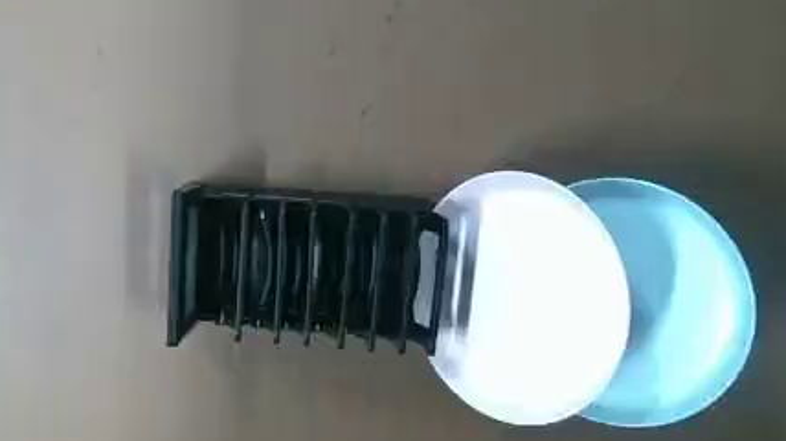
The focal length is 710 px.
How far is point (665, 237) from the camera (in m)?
0.52
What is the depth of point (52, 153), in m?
0.60
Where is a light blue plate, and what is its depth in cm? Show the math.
Position in the image: (695, 304)
Edge pixels: (659, 186), (673, 421)
Apparent size = sqrt((673 - 659)^2 + (421 - 186)^2) = 235 px
Physical size ≈ 16.9 cm
Distance from the camera = focal length * physical size / apparent size = 710 * 16.9 / 235 = 51.1 cm
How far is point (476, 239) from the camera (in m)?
0.56
